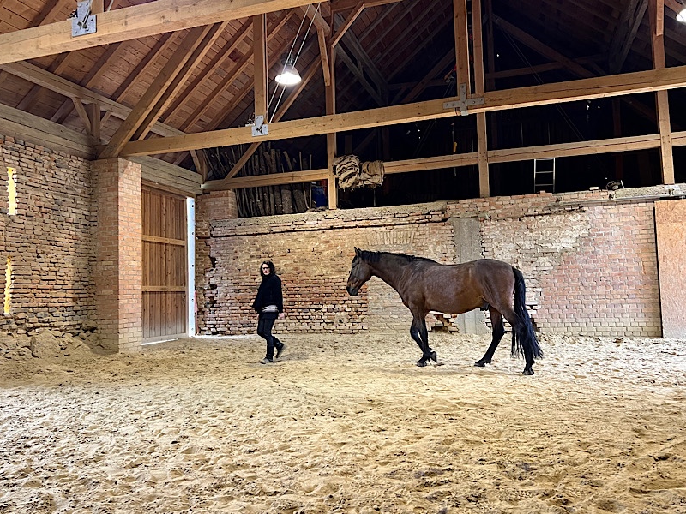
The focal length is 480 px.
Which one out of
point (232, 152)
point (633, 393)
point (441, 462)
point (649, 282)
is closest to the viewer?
point (441, 462)

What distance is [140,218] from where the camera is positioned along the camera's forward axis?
929 centimetres

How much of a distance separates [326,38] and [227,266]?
5.90m

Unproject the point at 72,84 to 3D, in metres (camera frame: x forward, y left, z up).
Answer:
(8.43, 4.76, 3.04)

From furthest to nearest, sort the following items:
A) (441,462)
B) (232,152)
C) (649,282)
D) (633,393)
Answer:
(232,152)
(649,282)
(633,393)
(441,462)

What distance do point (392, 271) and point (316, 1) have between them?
4.26 metres

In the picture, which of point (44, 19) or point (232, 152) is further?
point (232, 152)

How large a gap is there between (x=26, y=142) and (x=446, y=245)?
8.11 meters

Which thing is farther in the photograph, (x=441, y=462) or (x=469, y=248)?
(x=469, y=248)

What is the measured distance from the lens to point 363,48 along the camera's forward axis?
491 inches

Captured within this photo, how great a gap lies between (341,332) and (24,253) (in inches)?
253

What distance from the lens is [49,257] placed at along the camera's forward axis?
8152 mm

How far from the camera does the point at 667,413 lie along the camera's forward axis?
4.15 m

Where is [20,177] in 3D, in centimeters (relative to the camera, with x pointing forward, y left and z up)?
(771, 521, 128)

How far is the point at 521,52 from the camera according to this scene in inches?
546

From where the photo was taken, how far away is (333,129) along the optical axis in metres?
7.94

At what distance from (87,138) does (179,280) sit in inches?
162

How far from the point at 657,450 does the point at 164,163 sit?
1071 centimetres

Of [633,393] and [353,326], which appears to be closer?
[633,393]

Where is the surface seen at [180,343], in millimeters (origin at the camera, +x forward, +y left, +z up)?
(10590, 3577, -1895)

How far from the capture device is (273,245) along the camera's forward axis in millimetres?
11841

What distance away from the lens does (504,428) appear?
12.5ft

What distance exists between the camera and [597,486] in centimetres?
269
